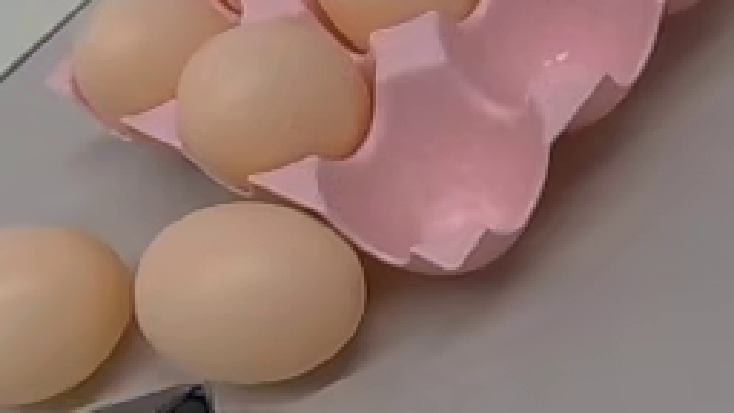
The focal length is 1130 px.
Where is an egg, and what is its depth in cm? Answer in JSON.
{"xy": [245, 285], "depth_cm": 22.8}
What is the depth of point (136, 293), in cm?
23.8
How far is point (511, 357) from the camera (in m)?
0.24
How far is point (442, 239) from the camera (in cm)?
24.8
